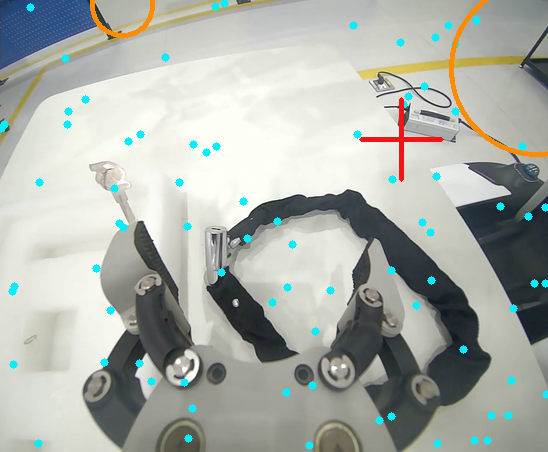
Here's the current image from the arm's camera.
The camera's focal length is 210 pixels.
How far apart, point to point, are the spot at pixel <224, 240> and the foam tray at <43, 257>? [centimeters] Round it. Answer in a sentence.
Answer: That's roughly 22 cm.
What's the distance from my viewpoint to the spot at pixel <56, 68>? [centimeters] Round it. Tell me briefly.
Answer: Close to 178 cm.
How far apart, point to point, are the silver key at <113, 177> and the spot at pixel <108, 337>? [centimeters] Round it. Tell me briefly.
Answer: Roughly 14 cm.
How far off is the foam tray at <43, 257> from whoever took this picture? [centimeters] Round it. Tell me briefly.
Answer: Looks like 22 cm.
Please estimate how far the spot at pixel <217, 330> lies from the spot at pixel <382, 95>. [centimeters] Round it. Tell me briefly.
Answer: Roughly 149 cm.
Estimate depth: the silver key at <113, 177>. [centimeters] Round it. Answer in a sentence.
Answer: I'd say 17 cm.
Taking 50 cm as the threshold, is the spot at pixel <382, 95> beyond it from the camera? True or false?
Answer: True.
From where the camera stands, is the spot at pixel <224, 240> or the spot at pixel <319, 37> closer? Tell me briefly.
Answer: Should be the spot at pixel <224, 240>.
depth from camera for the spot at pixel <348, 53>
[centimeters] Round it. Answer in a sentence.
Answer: I'd estimate 135 cm.
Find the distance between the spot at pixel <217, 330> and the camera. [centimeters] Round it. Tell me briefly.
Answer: Looks like 18 cm.
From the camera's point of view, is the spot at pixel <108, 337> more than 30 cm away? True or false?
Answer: False.
